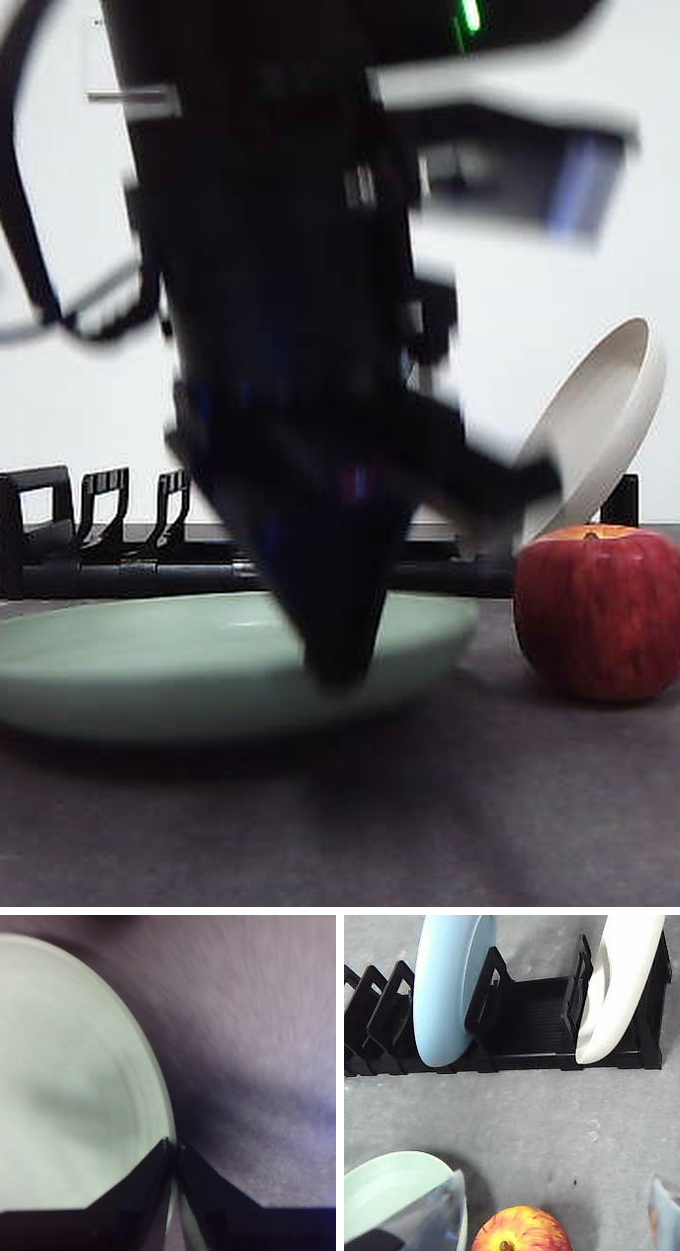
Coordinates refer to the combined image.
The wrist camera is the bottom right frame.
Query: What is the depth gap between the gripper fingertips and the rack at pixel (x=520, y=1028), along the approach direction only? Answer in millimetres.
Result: ~373 mm
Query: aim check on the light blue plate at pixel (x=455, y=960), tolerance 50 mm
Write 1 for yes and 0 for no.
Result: 0
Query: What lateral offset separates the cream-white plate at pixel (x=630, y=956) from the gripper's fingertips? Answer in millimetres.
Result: 47 mm to the right
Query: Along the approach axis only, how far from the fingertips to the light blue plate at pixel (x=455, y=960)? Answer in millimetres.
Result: ~256 mm
